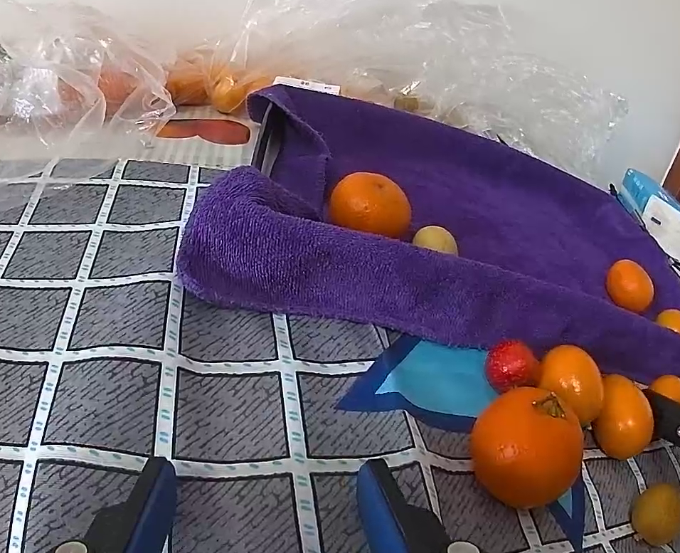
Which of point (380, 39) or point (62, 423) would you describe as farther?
point (380, 39)

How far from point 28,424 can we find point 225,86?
31.8 centimetres

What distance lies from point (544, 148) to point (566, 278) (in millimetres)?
244

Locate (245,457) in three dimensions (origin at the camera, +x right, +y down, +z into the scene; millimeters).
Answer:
(-27, 53, 119)

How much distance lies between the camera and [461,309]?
175 millimetres

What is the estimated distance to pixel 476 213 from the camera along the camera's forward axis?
0.293 m

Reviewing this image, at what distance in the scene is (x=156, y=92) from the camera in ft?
0.722

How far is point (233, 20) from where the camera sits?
359 millimetres

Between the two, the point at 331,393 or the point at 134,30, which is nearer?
the point at 331,393

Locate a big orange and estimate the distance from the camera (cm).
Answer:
(526, 445), 12.0 cm

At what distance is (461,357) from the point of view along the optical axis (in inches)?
7.12

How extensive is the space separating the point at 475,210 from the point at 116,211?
0.749 feet

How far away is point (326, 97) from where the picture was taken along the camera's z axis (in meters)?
0.313

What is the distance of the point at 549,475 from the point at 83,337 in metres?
0.165

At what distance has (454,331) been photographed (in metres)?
0.179

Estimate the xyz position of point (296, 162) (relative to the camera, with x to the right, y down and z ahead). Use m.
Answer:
(-0.024, -0.068, 0.255)

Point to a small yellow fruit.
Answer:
(659, 511)

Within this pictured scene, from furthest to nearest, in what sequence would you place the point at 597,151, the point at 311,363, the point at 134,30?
the point at 597,151 → the point at 134,30 → the point at 311,363

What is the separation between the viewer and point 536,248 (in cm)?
28.3
